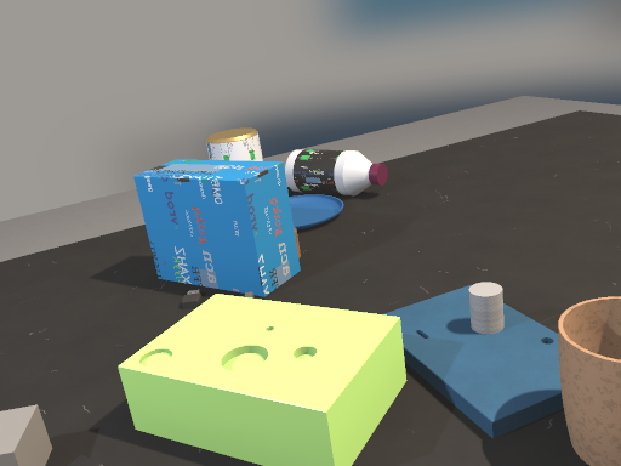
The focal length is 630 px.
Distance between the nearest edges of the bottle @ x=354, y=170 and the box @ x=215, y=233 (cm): 22 centimetres
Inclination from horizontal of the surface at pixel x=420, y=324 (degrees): 1°
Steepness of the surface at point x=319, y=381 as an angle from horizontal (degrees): 0°
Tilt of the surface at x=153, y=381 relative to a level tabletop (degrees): 90°
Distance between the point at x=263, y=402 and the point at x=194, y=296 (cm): 28 centimetres
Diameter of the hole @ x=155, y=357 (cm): 2 centimetres
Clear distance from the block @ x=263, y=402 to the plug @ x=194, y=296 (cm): 10 centimetres
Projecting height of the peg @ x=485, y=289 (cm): 3 centimetres
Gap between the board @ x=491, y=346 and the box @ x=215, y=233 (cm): 14 centimetres
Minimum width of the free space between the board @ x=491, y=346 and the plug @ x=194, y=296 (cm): 19 centimetres
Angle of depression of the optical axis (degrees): 20°
